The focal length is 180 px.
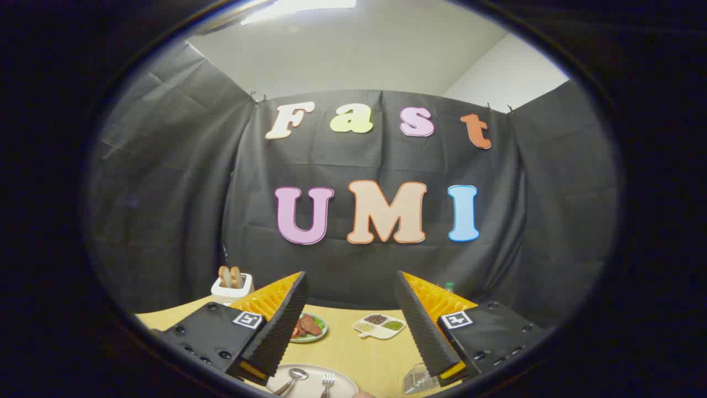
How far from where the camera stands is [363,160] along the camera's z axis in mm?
857

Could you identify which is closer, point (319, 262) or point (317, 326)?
point (317, 326)

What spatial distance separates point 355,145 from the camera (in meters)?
0.876

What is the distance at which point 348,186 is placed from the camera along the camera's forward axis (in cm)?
83.5

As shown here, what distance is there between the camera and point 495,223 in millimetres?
718

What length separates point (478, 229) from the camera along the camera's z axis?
0.741 m

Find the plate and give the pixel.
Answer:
[342, 387]

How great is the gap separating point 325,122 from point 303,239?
0.735m

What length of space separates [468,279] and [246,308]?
3.098 feet

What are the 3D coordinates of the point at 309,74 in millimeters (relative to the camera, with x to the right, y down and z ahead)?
(-556, -1768, 1520)

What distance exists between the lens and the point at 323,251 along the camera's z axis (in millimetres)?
796

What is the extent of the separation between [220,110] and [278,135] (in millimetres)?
516

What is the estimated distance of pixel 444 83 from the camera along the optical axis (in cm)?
150.8

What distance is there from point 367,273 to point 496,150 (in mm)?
1069

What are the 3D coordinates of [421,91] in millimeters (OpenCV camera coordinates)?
(736, -1495, 1561)

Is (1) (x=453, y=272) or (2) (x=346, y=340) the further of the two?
(1) (x=453, y=272)

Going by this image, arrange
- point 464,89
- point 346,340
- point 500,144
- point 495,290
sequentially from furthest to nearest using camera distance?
point 464,89 → point 500,144 → point 495,290 → point 346,340

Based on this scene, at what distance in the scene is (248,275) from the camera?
55.2 cm
